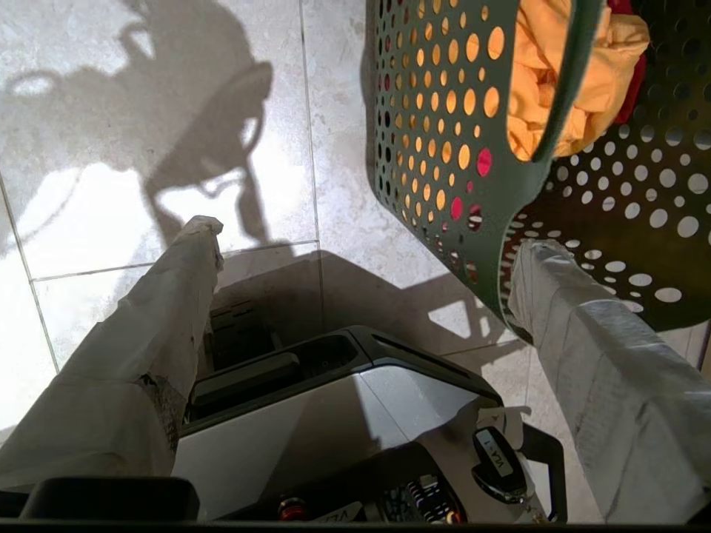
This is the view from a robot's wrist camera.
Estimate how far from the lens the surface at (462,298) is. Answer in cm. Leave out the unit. 76.1
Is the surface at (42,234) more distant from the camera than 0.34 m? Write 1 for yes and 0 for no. 1
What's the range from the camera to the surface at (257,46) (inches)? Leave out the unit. 22.6
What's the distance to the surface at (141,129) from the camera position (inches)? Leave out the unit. 21.6
